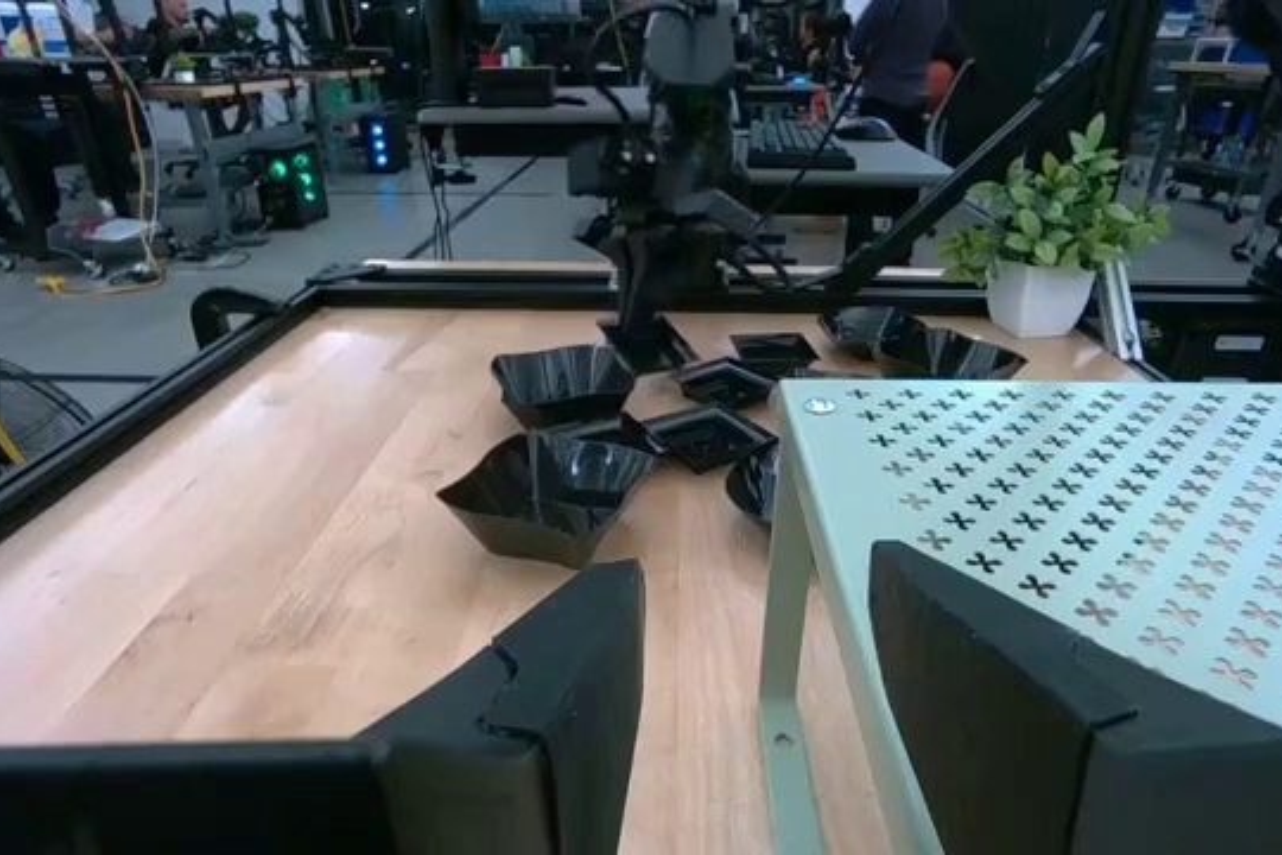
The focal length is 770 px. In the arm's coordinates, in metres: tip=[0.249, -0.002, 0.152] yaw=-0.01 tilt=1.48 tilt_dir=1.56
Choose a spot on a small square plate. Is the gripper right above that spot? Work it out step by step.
Small square plate: at (706, 435)
Spot straight below the gripper: below the picture
Gap right in the picture ≈ 0.008 m
Gap up in the picture ≈ 0.353 m
Picture right, in the arm's axes = (cos(yaw), sin(yaw)) = (cos(-0.01), sin(-0.01)) = (1.000, -0.010)
Picture up, in the arm's axes = (-sin(yaw), cos(yaw)) = (0.010, 1.000)
Move = gap right * picture right + gap up * picture up = 0.008 * (1.000, -0.010) + 0.353 * (0.010, 1.000) = (0.012, 0.353) m
Goal = tip + move = (0.249, -0.002) + (0.012, 0.353) = (0.261, 0.351) m
Length of the move = sqrt(0.012^2 + 0.353^2) = 0.353 m
Lined up (within 0.02 m)? 0.353 >= 0.02, so no
